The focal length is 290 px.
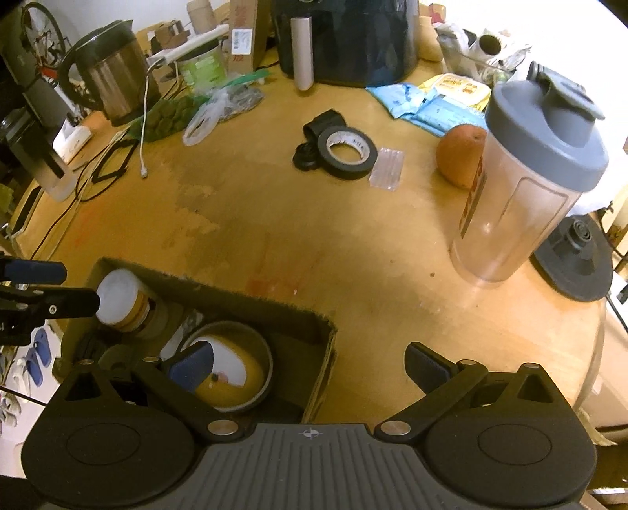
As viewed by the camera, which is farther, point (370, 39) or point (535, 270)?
point (370, 39)

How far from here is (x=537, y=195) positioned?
0.447 feet

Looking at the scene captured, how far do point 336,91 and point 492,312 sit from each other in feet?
1.416

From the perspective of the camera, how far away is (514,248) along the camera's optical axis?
0.611 feet

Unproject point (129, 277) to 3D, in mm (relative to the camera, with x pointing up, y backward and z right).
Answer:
(-4, -226, -161)

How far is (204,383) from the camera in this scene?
0.647 ft

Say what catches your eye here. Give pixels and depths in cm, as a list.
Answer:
- round tin (232, 365): 20.0 cm

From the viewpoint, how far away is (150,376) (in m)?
0.072

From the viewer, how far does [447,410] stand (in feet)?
0.200

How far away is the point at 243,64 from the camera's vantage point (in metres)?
0.484

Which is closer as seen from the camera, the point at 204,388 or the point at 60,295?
the point at 60,295

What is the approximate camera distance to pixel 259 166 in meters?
0.366

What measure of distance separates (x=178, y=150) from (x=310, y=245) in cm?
30.6

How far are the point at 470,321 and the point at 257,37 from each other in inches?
24.24

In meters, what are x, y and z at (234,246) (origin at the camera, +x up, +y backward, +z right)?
(0.029, -0.309, -0.082)

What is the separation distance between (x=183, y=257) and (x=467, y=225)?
0.951ft

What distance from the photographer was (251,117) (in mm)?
435

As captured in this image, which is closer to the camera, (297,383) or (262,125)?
(297,383)
